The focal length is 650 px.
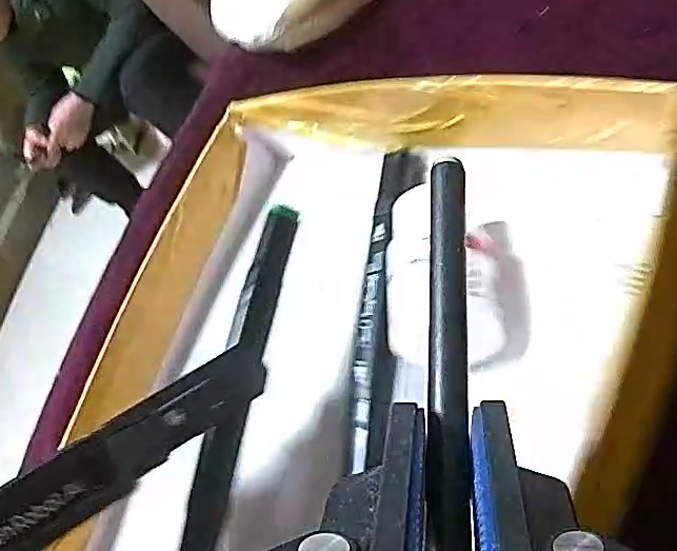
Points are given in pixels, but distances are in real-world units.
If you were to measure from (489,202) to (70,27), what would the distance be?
58.42 inches

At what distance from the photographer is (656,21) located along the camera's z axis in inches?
8.68

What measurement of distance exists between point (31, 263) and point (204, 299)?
2.90 m

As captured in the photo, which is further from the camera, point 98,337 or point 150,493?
point 98,337

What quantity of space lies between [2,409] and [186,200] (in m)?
2.56

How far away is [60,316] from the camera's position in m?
2.34

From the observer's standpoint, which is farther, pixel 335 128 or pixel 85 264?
pixel 85 264

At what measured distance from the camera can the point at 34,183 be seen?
2877 millimetres

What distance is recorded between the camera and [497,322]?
0.21 m

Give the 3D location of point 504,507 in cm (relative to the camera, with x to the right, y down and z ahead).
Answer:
(2.3, 3.3, 8.6)

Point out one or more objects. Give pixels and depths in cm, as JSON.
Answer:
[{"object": "black pen", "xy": [374, 286], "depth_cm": 22.9}]

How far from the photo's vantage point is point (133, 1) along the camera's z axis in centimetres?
134.9

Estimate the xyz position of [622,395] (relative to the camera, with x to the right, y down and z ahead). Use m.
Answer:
(0.064, 0.028, 0.136)

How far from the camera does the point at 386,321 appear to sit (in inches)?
8.70

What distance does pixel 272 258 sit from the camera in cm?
22.6

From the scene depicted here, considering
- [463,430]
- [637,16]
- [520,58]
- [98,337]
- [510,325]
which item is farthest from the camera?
[98,337]

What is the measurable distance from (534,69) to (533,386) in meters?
0.14

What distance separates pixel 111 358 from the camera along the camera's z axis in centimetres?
29.2
